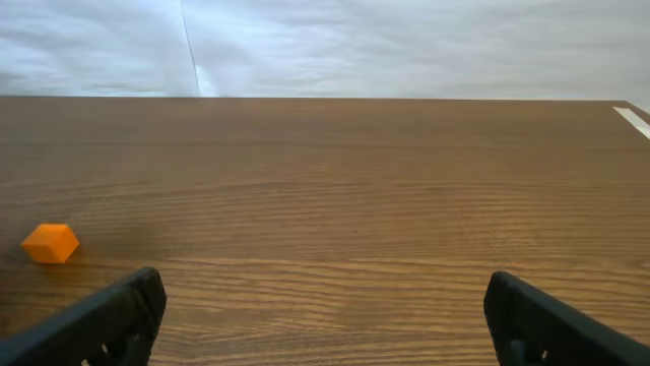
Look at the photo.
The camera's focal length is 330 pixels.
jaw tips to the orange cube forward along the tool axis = 6.2 in
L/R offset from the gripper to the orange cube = 9.8 in left
